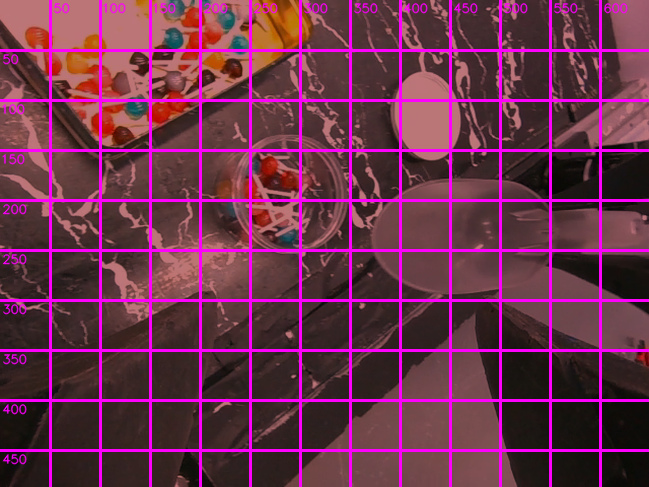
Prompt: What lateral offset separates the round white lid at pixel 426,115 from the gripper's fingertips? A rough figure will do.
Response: Right 78 mm

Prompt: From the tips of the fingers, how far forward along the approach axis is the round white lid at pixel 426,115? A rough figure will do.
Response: 300 mm

